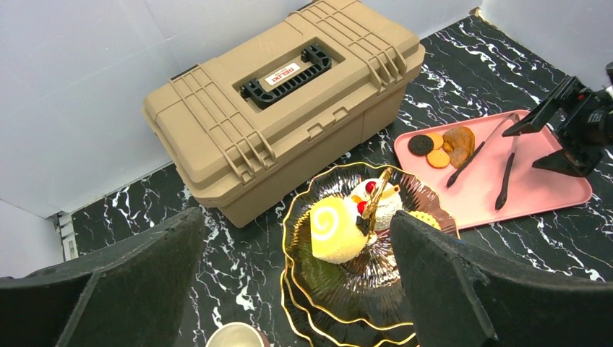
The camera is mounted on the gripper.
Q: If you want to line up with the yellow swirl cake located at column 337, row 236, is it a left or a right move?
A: The answer is right.
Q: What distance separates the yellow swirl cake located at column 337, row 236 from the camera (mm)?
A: Estimated at 283 mm.
